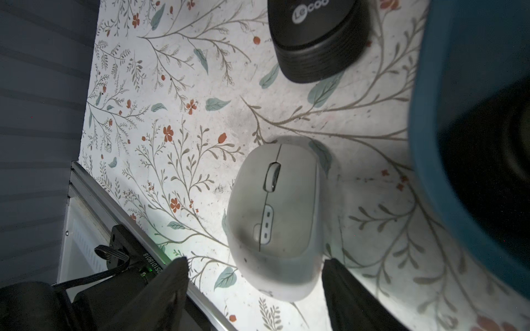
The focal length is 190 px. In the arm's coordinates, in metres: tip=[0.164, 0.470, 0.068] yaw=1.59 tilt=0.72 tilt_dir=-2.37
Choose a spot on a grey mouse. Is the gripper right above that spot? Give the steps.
Grey mouse: at (274, 215)
Spot straight below the gripper: (268, 258)
Gap right in the image: about 0.001 m
Gap up in the image: about 0.023 m
Image right, in the arm's axes = (cos(yaw), sin(yaw)) = (cos(1.59), sin(1.59)) = (-0.019, 1.000)
Image up, in the arm's axes = (-sin(yaw), cos(yaw)) = (-1.000, -0.019)
Move = gap right * image right + gap up * image up = 0.001 * (-0.019, 1.000) + 0.023 * (-1.000, -0.019) = (-0.023, 0.001) m
New position = tip + move = (0.164, 0.470) + (-0.023, 0.001) = (0.141, 0.471) m
Length of the move = sqrt((-0.023)^2 + 0.001^2) = 0.023 m
Lined up (within 0.02 m)? 0.023 >= 0.02, so no
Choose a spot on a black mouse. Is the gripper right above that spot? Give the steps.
Black mouse: at (318, 42)
Spot straight below the gripper: (268, 258)
Gap right in the image: about 0.026 m
Gap up in the image: about 0.115 m
Image right, in the arm's axes = (cos(yaw), sin(yaw)) = (cos(1.59), sin(1.59)) = (-0.019, 1.000)
Image up, in the arm's axes = (-sin(yaw), cos(yaw)) = (-1.000, -0.019)
Move = gap right * image right + gap up * image up = 0.026 * (-0.019, 1.000) + 0.115 * (-1.000, -0.019) = (-0.115, 0.024) m
New position = tip + move = (0.164, 0.470) + (-0.115, 0.024) = (0.049, 0.494) m
Length of the move = sqrt((-0.115)^2 + 0.024^2) = 0.117 m
Lined up (within 0.02 m)? 0.117 >= 0.02, so no
